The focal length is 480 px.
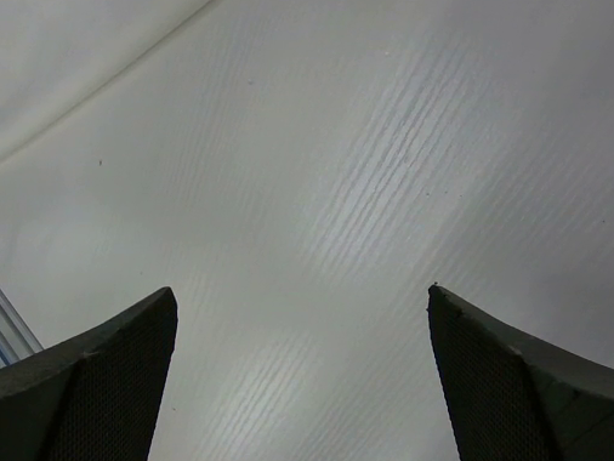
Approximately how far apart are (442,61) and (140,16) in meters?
0.188

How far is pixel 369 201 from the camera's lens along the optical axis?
214 mm

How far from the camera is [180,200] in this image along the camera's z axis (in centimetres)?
28.6

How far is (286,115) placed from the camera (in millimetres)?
232

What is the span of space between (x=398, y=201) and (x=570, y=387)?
0.451ft

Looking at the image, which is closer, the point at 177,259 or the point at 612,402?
the point at 612,402

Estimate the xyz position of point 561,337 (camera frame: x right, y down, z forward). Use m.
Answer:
(0.096, 0.040, 0.177)

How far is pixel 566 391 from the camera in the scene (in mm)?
73

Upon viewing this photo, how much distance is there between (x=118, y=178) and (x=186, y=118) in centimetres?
7.9

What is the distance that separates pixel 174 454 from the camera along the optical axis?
331 millimetres

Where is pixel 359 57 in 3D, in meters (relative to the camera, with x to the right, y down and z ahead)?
(0.023, -0.075, 0.206)

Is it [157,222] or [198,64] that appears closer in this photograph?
[198,64]

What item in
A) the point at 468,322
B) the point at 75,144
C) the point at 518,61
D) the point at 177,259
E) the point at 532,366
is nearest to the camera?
the point at 532,366

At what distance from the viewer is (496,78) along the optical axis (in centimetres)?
17.6

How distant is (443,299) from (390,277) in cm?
7.7

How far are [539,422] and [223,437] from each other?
10.02 inches

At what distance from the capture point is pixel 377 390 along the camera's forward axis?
226mm

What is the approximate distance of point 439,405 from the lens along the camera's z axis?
20.9cm

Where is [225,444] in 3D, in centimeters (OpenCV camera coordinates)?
(-5.2, 13.5, 29.7)

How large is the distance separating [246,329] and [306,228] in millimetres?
75

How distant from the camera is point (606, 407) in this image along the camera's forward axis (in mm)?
63

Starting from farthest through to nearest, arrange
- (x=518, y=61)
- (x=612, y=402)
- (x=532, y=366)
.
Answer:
1. (x=518, y=61)
2. (x=532, y=366)
3. (x=612, y=402)

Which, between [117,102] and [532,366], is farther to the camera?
[117,102]
